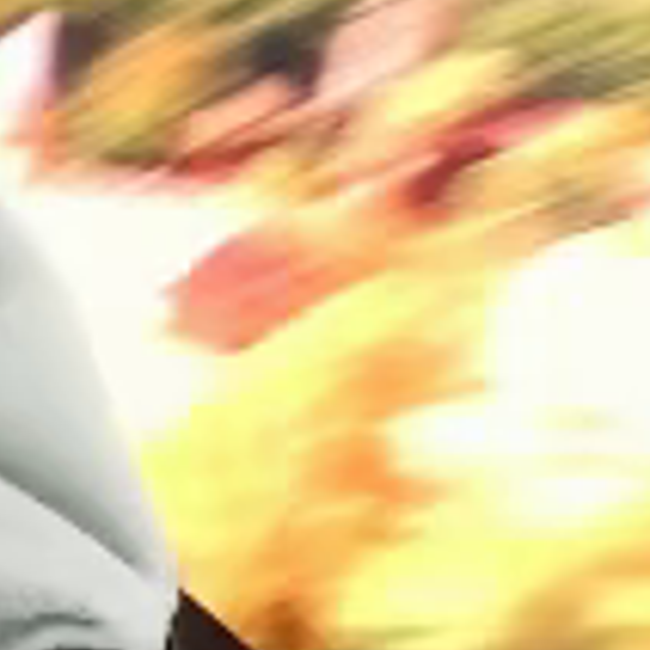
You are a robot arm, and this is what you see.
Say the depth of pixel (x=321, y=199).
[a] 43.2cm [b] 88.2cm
a
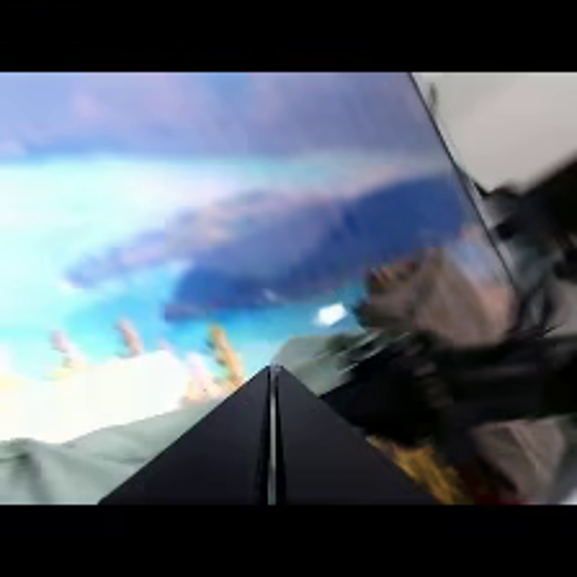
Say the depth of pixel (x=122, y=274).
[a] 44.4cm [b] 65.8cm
b
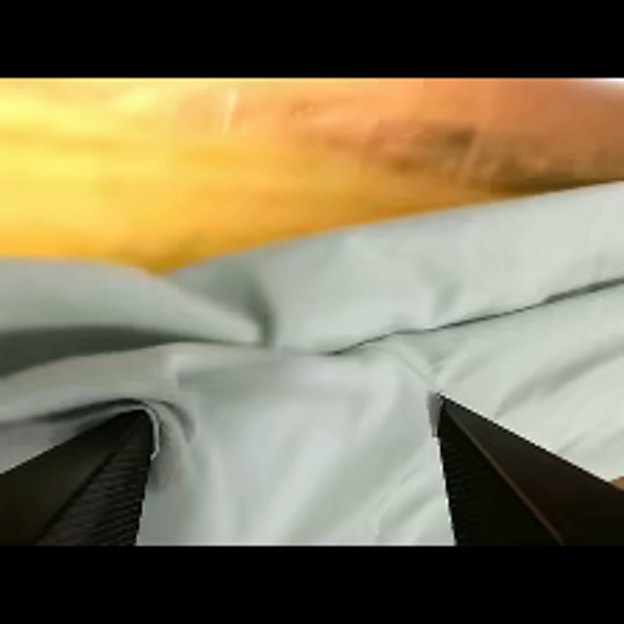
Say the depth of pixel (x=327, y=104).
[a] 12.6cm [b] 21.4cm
b
